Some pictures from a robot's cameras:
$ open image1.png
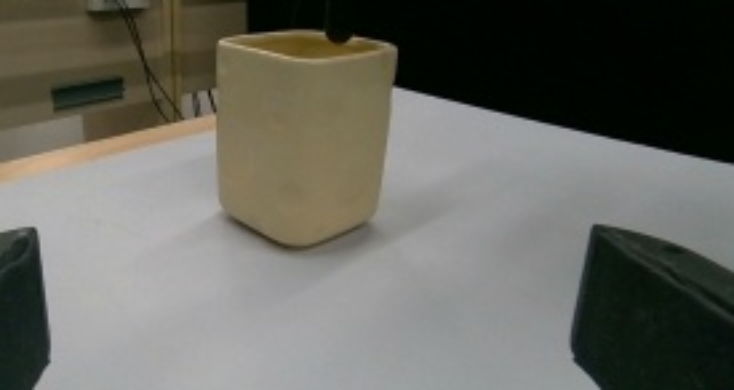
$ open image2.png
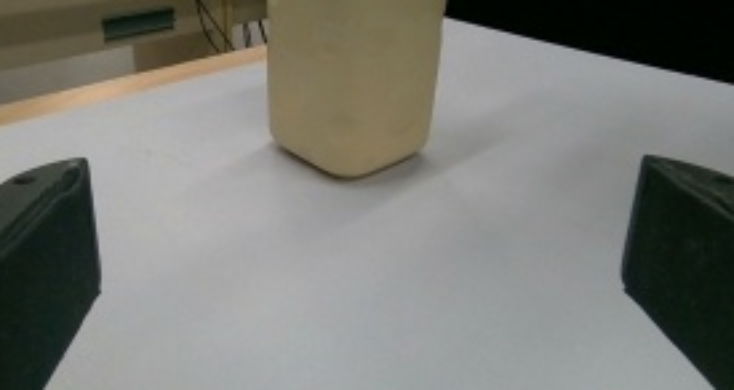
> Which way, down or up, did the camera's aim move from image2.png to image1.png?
up
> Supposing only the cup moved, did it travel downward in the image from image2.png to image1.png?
yes
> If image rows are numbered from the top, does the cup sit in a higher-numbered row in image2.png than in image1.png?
no
